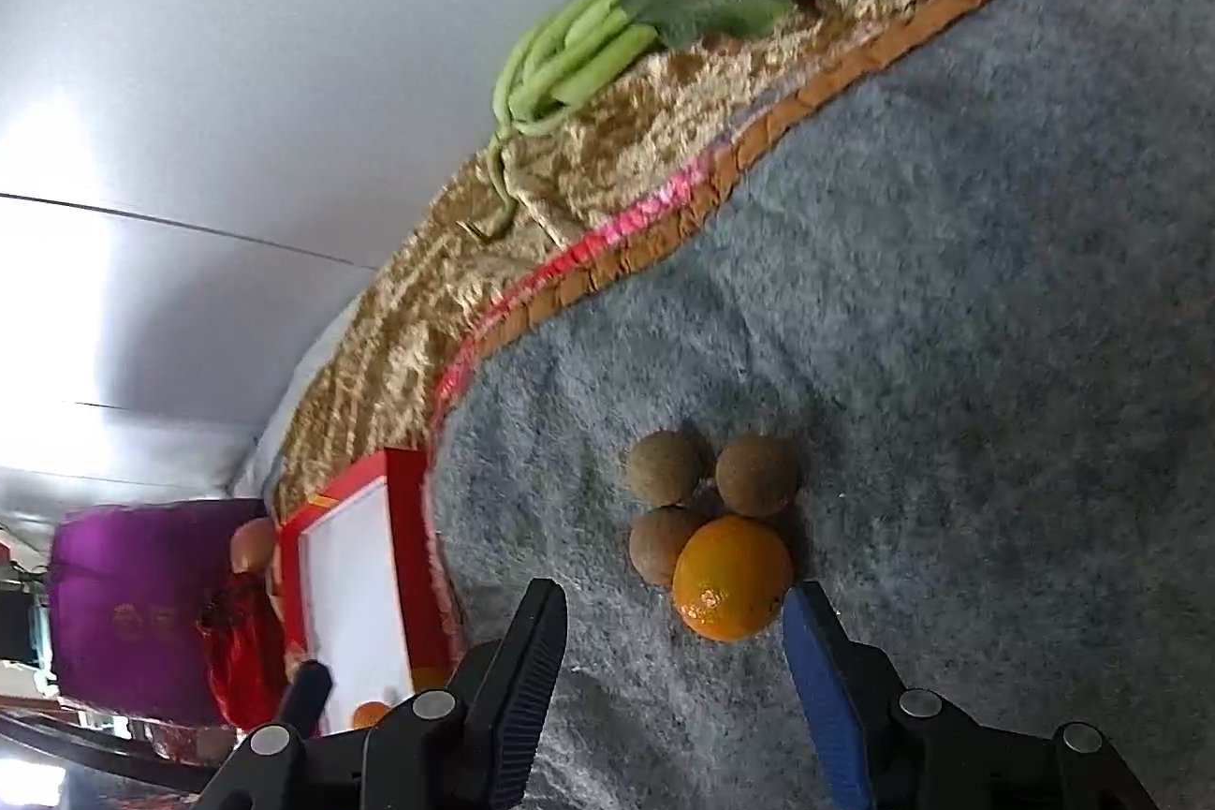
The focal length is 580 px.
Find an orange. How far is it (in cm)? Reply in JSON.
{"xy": [731, 580], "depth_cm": 14.2}
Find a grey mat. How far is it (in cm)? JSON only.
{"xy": [1075, 364], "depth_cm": 10.1}
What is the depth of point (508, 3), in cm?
19.9
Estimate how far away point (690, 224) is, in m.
0.176
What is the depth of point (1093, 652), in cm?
9.4
